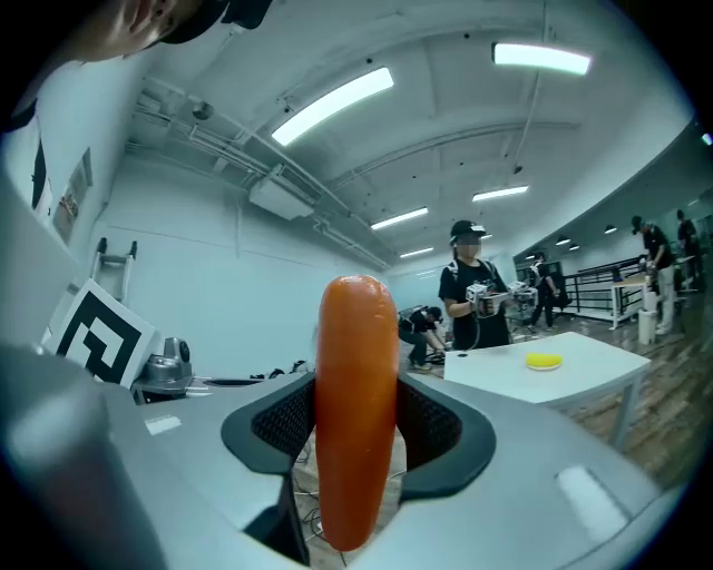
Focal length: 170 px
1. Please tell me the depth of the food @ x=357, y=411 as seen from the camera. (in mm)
72
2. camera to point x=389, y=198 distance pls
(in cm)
324.9
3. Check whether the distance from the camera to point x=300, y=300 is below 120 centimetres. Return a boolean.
False
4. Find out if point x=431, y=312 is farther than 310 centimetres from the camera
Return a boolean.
False
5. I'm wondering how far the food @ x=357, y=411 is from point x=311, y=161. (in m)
2.833
